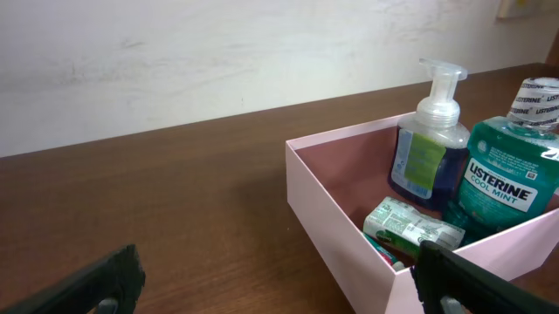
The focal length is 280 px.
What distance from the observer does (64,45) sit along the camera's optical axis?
0.476 metres

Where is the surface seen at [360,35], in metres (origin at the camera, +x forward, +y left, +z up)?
(0.639, -0.181, 0.278)

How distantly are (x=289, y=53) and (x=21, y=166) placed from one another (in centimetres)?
54.6

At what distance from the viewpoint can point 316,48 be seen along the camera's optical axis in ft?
2.037

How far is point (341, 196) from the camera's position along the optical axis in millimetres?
380

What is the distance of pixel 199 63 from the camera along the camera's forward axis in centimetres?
56.0

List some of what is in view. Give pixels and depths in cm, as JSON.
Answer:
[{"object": "container", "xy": [336, 221], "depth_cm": 24.1}]

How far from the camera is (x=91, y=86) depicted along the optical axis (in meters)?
0.519

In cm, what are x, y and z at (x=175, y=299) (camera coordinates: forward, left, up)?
(27.1, 10.0, -13.6)

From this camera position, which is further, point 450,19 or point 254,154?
point 450,19

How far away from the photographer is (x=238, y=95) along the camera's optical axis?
618 mm

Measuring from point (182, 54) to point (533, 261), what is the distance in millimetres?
585

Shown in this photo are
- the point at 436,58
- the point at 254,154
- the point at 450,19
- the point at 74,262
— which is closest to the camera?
the point at 74,262

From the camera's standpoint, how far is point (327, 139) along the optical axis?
0.344 metres

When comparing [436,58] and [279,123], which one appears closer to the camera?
[279,123]

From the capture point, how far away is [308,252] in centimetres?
31.0

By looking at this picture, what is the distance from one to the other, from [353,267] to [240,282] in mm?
118

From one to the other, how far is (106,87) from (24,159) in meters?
0.199
